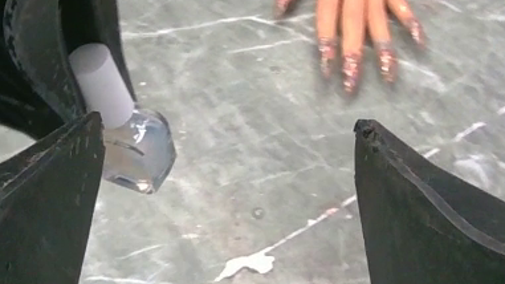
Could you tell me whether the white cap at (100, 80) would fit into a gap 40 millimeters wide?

Yes

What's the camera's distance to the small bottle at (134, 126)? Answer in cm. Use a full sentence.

The distance between the lens and the small bottle at (134, 126) is 22 centimeters.

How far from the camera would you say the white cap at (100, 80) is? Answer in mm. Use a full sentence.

Relative to the camera, the white cap at (100, 80) sits at a depth of 199 millimeters.

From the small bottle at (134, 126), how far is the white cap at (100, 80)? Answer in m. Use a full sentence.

The small bottle at (134, 126) and the white cap at (100, 80) sit about 0.03 meters from each other.

